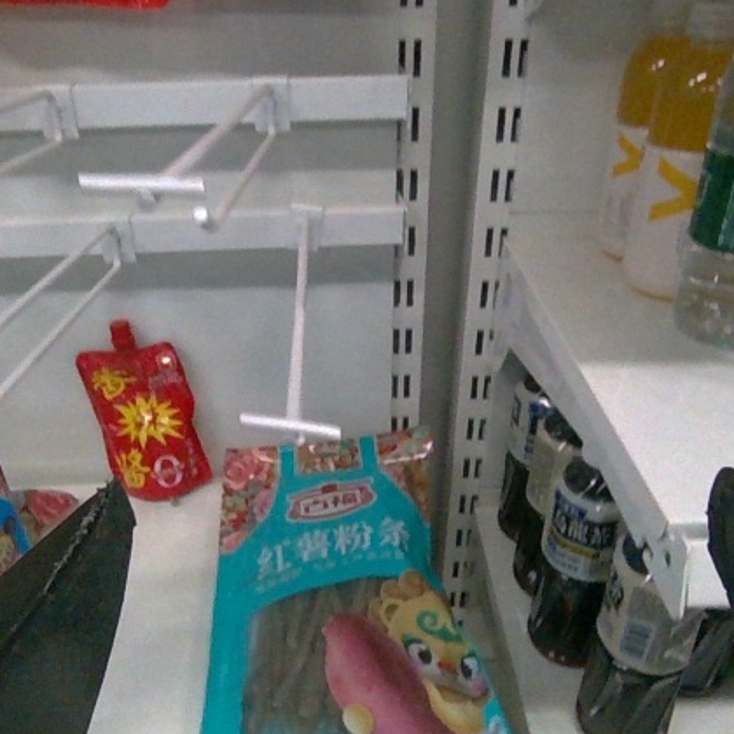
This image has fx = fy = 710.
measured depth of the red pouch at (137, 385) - 0.64m
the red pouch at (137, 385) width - 0.09m
